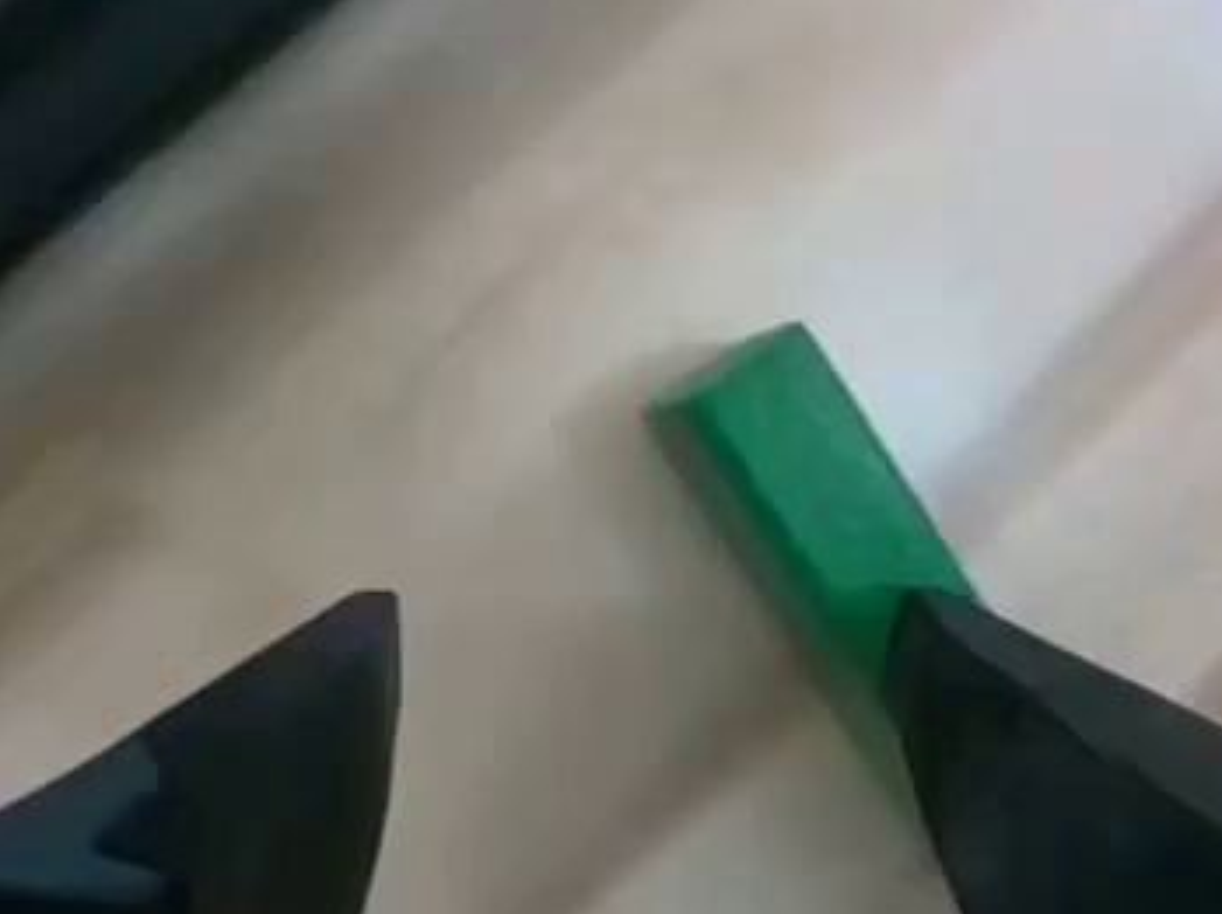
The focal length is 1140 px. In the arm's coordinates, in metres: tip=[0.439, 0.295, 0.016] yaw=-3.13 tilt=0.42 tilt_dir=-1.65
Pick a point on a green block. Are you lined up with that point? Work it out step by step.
Green block: at (810, 495)
Going straight down, the gripper lands at: (640, 629)
Offset right in the image ≈ 0.016 m
Offset up in the image ≈ 0.015 m
Image right, in the arm's axes = (cos(yaw), sin(yaw)) = (cos(-3.13), sin(-3.13)) = (-1.000, -0.012)
Image up, in the arm's axes = (-sin(yaw), cos(yaw)) = (0.012, -1.000)
Move = offset right × image right + offset up × image up = 0.016 × (-1.000, -0.012) + 0.015 × (0.012, -1.000) = (-0.016, -0.015) m
Target = tip + move = (0.439, 0.295) + (-0.016, -0.015) = (0.423, 0.280) m
Distance to move = √((-0.016)² + (-0.015)²) = 0.022 m
Lined up (within 0.02 m)? 0.022 ≥ 0.02, so no
